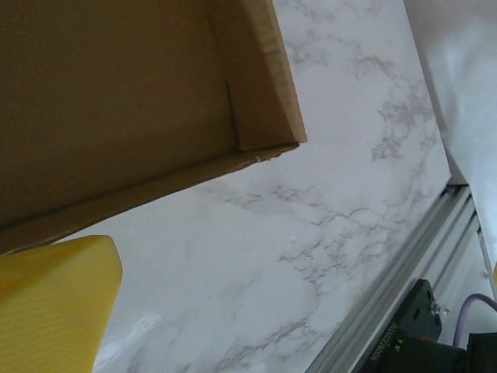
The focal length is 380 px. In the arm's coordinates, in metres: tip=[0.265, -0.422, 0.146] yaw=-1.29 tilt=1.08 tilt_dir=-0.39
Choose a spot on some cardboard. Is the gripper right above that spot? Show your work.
Cardboard: pixel (146, 85)
Spot straight below the gripper: (100, 244)
Error right in the picture ≈ 0.012 m
Error up in the picture ≈ 0.086 m
Picture right, in the arm's axes = (cos(yaw), sin(yaw)) = (cos(-1.29), sin(-1.29)) = (0.277, -0.961)
Picture up, in the arm's axes = (-sin(yaw), cos(yaw)) = (0.961, 0.277)
Move = error right × picture right + error up × picture up = 0.012 × (0.277, -0.961) + 0.086 × (0.961, 0.277) = (0.086, 0.012) m
Goal = tip + move = (0.265, -0.422) + (0.086, 0.012) = (0.351, -0.410) m
Length of the move = √(0.086² + 0.012²) = 0.087 m
Lined up (within 0.02 m)? 0.087 ≥ 0.02, so no
